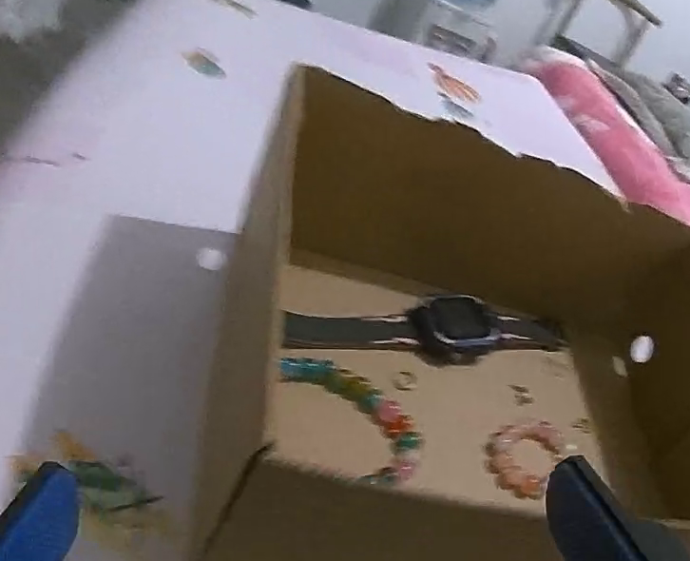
[INFO] additional distance the spot at (687, 279) beyond the spot at (309, 105): 65 mm
[INFO] range to the spot at (293, 546): 155 mm
[INFO] the spot at (38, 180) or the spot at (509, 326) nearer camera: the spot at (38, 180)
